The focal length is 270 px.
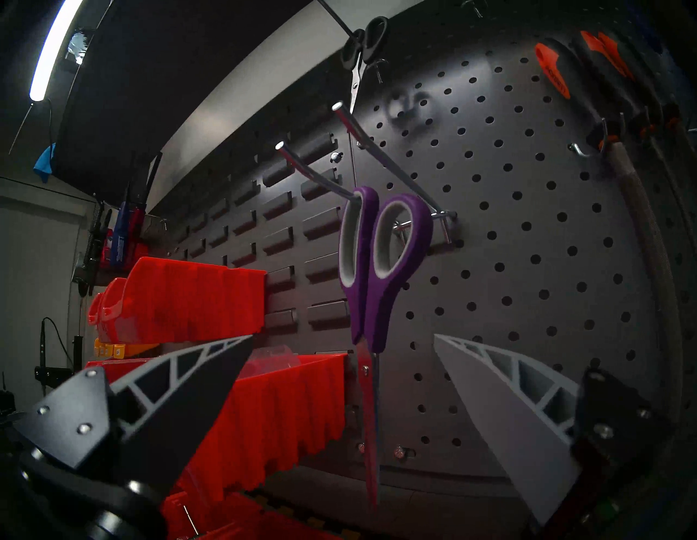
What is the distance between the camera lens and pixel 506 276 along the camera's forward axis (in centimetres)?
18.6

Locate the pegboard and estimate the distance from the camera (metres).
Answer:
(528, 264), 0.178 metres

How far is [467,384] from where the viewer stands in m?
0.086

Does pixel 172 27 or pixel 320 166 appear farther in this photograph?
pixel 172 27

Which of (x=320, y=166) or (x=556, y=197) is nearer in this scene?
(x=556, y=197)

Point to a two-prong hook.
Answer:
(377,158)

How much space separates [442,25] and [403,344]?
1.131 feet

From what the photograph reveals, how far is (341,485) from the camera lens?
239 millimetres

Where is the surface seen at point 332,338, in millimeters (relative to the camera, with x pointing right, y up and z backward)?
(-12, -72, -267)

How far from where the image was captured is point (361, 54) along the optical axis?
0.235 metres

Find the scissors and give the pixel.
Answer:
(371, 271)

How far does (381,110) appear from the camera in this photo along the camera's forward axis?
27.8 cm

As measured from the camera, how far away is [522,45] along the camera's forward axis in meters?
0.194

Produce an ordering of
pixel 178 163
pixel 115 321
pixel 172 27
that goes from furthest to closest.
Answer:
pixel 178 163
pixel 172 27
pixel 115 321

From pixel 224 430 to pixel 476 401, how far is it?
0.443 feet

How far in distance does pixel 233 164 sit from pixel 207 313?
29.1 centimetres

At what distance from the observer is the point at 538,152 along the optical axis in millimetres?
182

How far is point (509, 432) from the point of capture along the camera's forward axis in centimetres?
6.4

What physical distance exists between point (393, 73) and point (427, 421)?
35.1cm

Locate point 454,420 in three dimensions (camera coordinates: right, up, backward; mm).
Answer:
(84, -117, -189)
